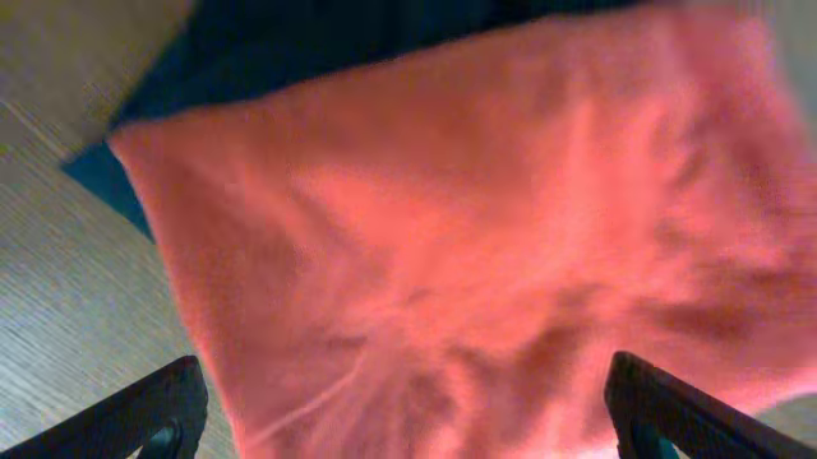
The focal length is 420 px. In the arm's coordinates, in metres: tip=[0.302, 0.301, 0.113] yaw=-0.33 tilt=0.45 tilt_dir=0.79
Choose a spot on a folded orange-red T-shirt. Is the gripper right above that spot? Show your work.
Folded orange-red T-shirt: pixel (447, 230)
Going straight down, the gripper lands at: (358, 285)
Gap right in the picture ≈ 0.043 m
Gap up in the picture ≈ 0.029 m
Picture right, in the arm's axes = (cos(yaw), sin(yaw)) = (cos(-0.33), sin(-0.33)) = (0.946, -0.324)
Picture up, in the arm's axes = (-sin(yaw), cos(yaw)) = (0.324, 0.946)
Move = gap right × picture right + gap up × picture up = 0.043 × (0.946, -0.324) + 0.029 × (0.324, 0.946) = (0.050, 0.014) m
Target = tip + move = (0.302, 0.301) + (0.050, 0.014) = (0.352, 0.315) m
Distance to move = √(0.050² + 0.014²) = 0.052 m
Lined up (within 0.02 m)? 0.052 ≥ 0.02, so no
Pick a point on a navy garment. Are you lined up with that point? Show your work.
Navy garment: pixel (321, 32)
Going straight down, the gripper lands at: (358, 285)
Gap right in the picture ≈ -0.019 m
Gap up in the picture ≈ 0.128 m
Picture right, in the arm's axes = (cos(yaw), sin(yaw)) = (cos(-0.33), sin(-0.33)) = (0.946, -0.324)
Picture up, in the arm's axes = (-sin(yaw), cos(yaw)) = (0.324, 0.946)
Move = gap right × picture right + gap up × picture up = -0.019 × (0.946, -0.324) + 0.128 × (0.324, 0.946) = (0.023, 0.127) m
Target = tip + move = (0.302, 0.301) + (0.023, 0.127) = (0.325, 0.428) m
Distance to move = √(0.023² + 0.127²) = 0.129 m
Lined up (within 0.02 m)? 0.129 ≥ 0.02, so no
